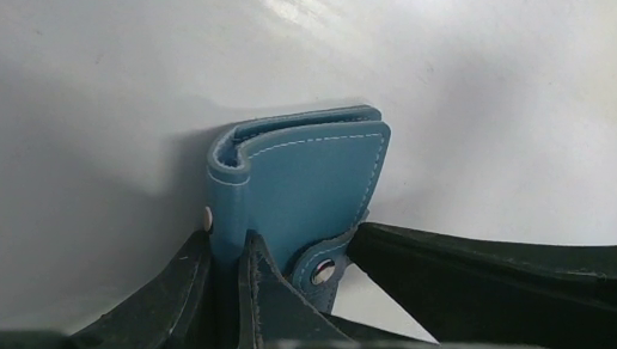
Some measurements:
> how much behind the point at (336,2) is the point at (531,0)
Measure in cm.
6.4 cm
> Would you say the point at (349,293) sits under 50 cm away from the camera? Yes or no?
Yes
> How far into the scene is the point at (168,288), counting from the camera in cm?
9.6 cm
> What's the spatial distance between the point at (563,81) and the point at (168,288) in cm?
22.8 cm
